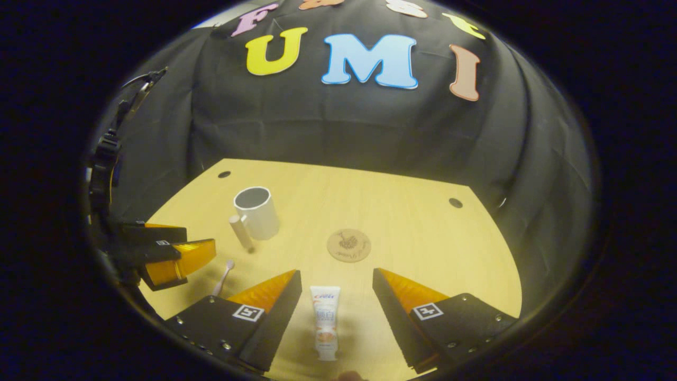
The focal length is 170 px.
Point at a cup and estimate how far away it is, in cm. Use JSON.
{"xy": [252, 201], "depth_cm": 32.6}
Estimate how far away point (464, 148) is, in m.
0.53
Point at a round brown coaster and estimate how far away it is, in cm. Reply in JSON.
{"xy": [349, 244], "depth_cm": 34.3}
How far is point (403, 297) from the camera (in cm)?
9.2
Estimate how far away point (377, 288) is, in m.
0.13
